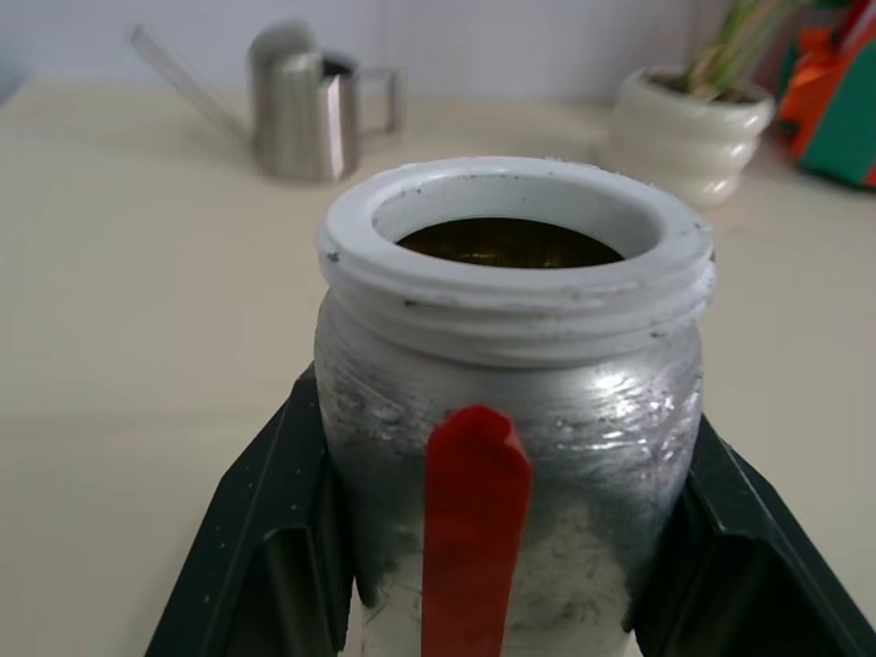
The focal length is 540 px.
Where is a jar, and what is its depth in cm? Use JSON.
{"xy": [579, 352], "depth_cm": 5.3}
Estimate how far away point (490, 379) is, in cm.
5.4
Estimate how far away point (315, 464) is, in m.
0.063
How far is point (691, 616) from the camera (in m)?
0.062
